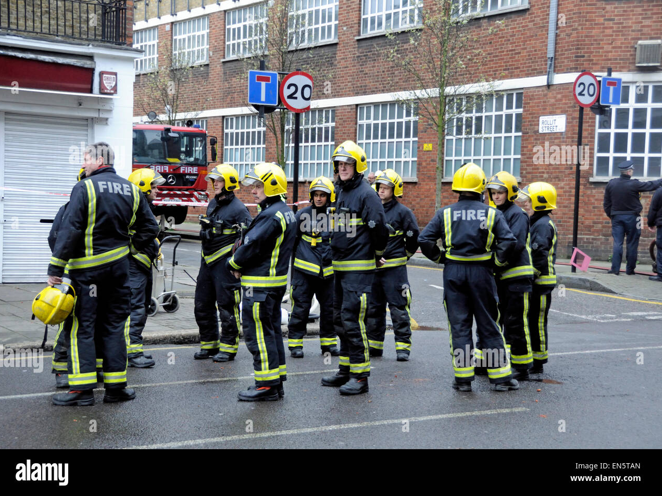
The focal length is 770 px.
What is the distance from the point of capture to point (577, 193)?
15534 millimetres

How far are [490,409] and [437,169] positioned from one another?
1410 cm

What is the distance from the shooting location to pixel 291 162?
27.2m

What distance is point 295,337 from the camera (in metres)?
8.58

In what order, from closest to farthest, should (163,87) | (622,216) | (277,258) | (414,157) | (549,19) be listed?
(277,258), (622,216), (549,19), (414,157), (163,87)

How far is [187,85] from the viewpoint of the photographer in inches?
1245

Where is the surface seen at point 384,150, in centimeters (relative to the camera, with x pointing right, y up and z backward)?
(160, 293, -2315)

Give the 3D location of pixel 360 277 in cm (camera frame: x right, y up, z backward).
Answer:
(26, -26, -679)

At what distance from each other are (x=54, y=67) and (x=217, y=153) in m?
17.7

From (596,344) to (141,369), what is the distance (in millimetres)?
5333

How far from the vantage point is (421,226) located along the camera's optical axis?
2182 centimetres

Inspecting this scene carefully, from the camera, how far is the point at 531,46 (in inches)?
753

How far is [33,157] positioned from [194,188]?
1205 centimetres

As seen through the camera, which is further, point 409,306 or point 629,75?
point 629,75

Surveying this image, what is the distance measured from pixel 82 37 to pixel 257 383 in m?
8.68

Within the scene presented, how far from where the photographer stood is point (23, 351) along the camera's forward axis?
313 inches

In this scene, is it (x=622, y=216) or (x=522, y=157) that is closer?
(x=622, y=216)

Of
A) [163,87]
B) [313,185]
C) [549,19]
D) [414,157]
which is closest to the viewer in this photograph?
[313,185]

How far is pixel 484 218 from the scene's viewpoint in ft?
22.1

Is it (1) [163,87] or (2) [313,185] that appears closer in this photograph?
(2) [313,185]

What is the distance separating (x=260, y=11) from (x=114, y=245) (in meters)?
22.3

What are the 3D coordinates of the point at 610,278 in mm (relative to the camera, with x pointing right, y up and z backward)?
(5477, -592, -15083)

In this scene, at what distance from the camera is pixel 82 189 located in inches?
240
